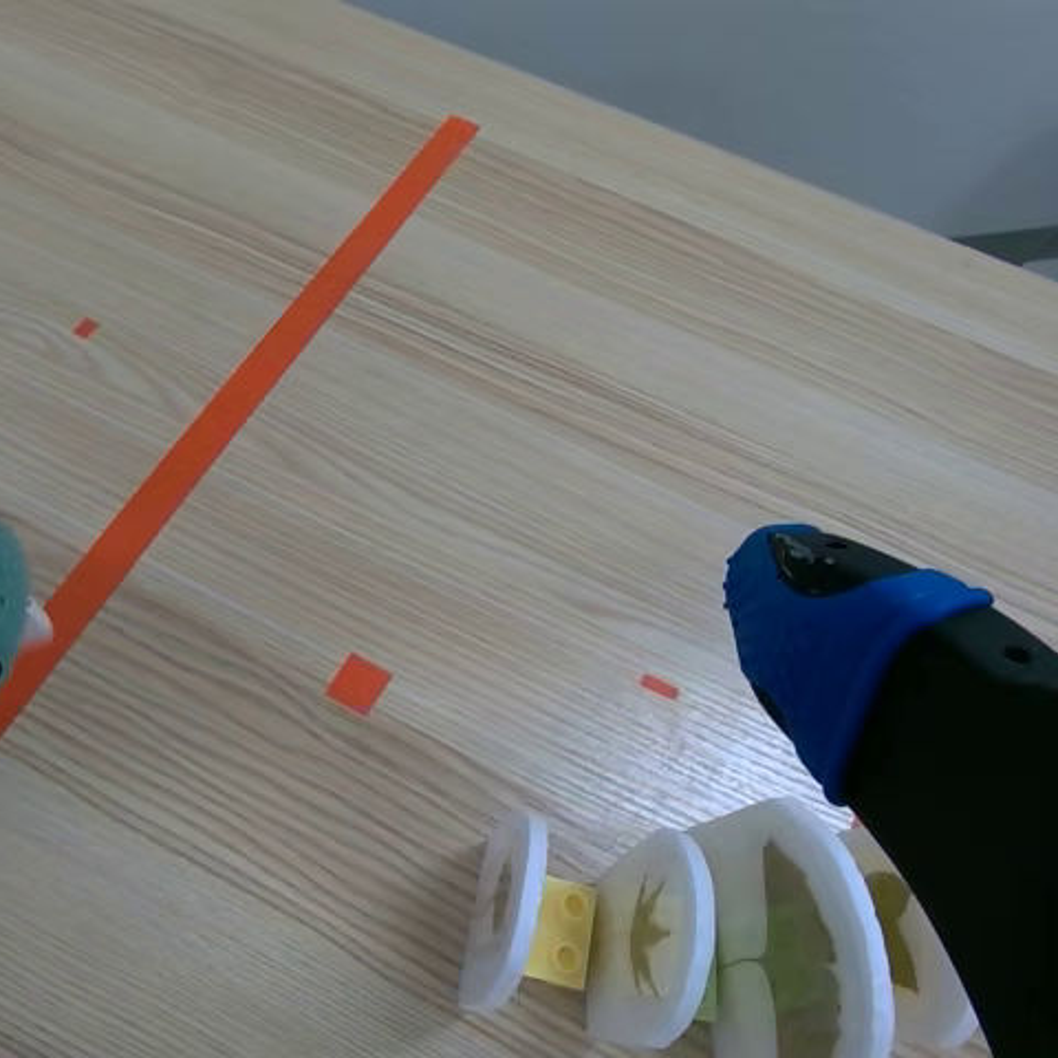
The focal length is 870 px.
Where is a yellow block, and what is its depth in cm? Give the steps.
Pixel: (567, 929)
Edge pixels: (553, 983), (576, 882)
Size in pixels = √((576 − 553)² + (983 − 882)²) = 104 px
Physical size ≈ 3.4 cm
Distance = focal length × physical size / size in pixels = 870 × 3.4 / 104 = 28.4 cm
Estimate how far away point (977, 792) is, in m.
0.077
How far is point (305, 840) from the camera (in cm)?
31.0
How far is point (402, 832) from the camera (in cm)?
31.5
